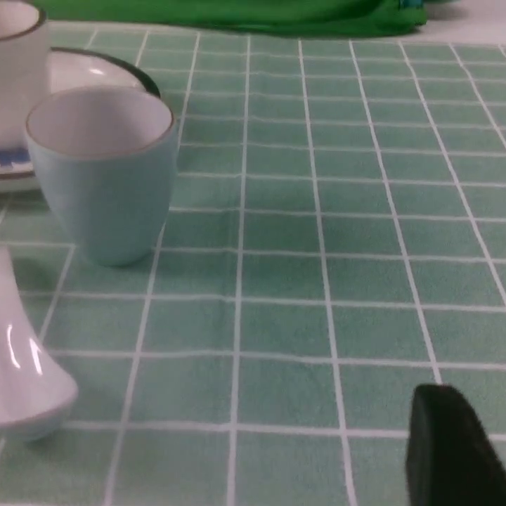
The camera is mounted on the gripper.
On which side should I place a label so it sits over the small handleless pale blue cup at [100, 128], right or left?

left

Suppose the small handleless pale blue cup at [100, 128] was accidentally set down in the white black-rimmed cup at [1, 86]'s spot. To return it, should it go left or right in this view?

right

